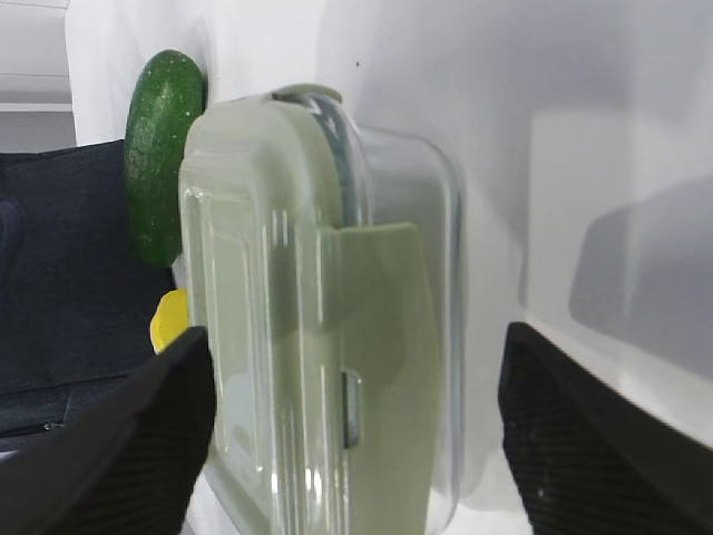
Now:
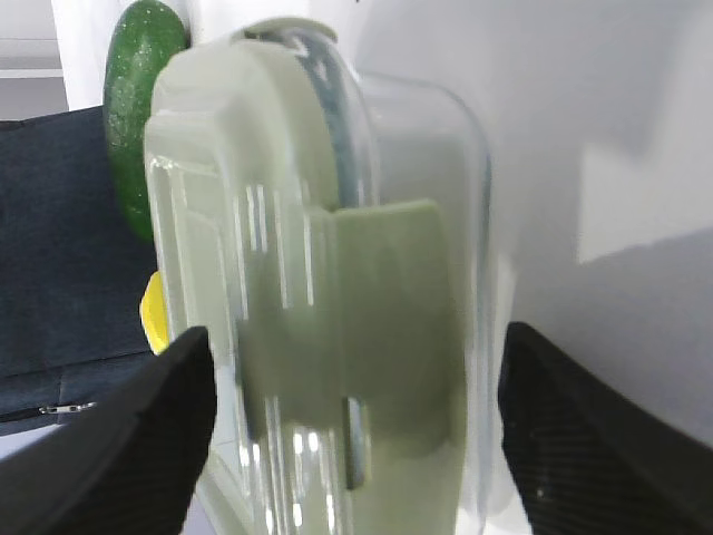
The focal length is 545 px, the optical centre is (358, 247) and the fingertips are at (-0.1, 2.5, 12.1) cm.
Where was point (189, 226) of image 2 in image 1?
[216, 244]
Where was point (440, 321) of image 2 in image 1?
[420, 318]
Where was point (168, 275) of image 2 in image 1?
[194, 286]
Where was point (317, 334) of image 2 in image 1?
[324, 324]
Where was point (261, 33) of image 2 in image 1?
[285, 96]
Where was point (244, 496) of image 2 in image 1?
[257, 471]
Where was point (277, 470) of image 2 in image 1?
[289, 437]
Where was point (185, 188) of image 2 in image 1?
[211, 213]
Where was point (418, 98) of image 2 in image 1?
[404, 148]
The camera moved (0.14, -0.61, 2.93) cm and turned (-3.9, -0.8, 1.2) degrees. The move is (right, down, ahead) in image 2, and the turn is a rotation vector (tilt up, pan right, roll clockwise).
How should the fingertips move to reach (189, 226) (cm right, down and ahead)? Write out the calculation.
Same point in image 1: (216, 244)
Lens distortion: small
Without the rotation = (216, 244) rotated by (3.9, 0.8, -1.2) degrees = (223, 210)
Disparity in x = 223 - 189 = 34 px
Pixels from centre = 223 - 358 = -135 px
Depth = (focal length × move right - pixels from centre × move ahead) / disparity = (545 × 0.14 - (-135) × 2.93) / 34 = (76.3 - (-395.55)) / 34 = 471.85 / 34 = 13.9 cm
Right of the camera = (x - centre x) × depth / focal length = (189 - 358) × 13.9 / 545 = -4.3 cm
Down from the camera = (y - centre y) × depth / focal length = (226 - 247) × 13.9 / 545 = -0.5 cm
Offset = (right, down, depth) - fingertips = (-4.3, -0.5, 13.9) - (-0.1, 2.5, 12.1) = (-4.2, -3.0, 1.8) cm
If I closed now, would that point be between the fingertips? no
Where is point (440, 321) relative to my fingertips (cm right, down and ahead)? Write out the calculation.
Same point in image 1: (420, 318)
Lens distortion: small
Without the rotation = (420, 318) rotated by (3.9, 0.8, -1.2) degrees = (428, 279)
Disparity in y = 279 - 321 = -42 px
Pixels from centre = 279 - 247 = 32 px
Depth = (focal length × move down - pixels from centre × move ahead) / disparity = (545 × (-0.61) - 32 × 2.93) / (-42) = (-332.45 - 93.76) / (-42) = -426.21 / (-42) = 10.1 cm
Right of the camera = (x - centre x) × depth / focal length = (440 - 358) × 10.1 / 545 = 1.5 cm
Down from the camera = (y - centre y) × depth / focal length = (321 - 247) × 10.1 / 545 = 1.4 cm
Offset = (right, down, depth) - fingertips = (1.5, 1.4, 10.1) - (-0.1, 2.5, 12.1) = (1.6, -1.1, -2.0) cm
If I closed now, would that point be between the fingertips? no
